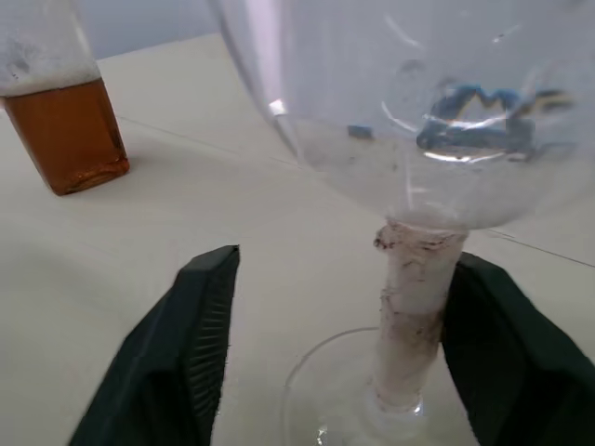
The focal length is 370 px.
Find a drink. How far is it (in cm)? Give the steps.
Position in the image: (67, 125)
Opposite edges: (52, 89), (83, 188)
Size in pixels = √((83 - 52)² + (188 - 89)²) = 104 px
Real size ≈ 6.7 cm
Distance = focal length · real size / size in pixels = 370 · 6.7 / 104 = 23.8 cm
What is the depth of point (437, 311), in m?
0.078
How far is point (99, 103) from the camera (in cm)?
24.7
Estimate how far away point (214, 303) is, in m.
0.073
